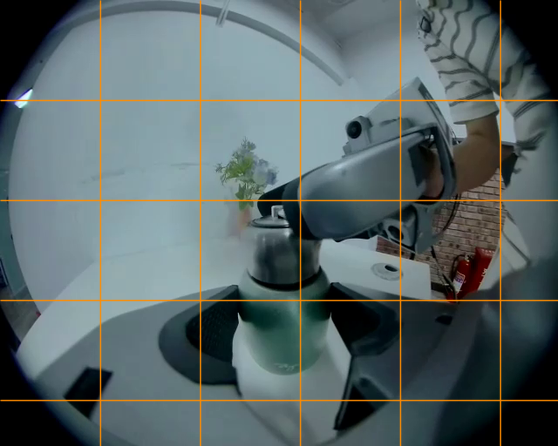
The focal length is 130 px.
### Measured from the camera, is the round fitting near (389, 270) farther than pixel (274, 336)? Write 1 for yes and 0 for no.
1

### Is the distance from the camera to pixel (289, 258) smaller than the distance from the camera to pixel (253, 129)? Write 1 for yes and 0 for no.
1

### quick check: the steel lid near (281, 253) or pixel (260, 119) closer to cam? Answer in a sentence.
The steel lid near (281, 253) is nearer the lens.

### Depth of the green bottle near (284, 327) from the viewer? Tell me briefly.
Looks like 3.2 in.

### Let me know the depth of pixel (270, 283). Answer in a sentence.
It's about 3.4 in away.

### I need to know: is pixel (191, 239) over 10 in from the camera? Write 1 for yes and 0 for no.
1

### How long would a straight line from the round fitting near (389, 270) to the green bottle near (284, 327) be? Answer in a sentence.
My estimate is 11.0 in.

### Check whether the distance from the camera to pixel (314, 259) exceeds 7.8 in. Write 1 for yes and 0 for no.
0

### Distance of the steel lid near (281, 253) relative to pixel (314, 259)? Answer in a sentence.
I'd say 1.0 in.

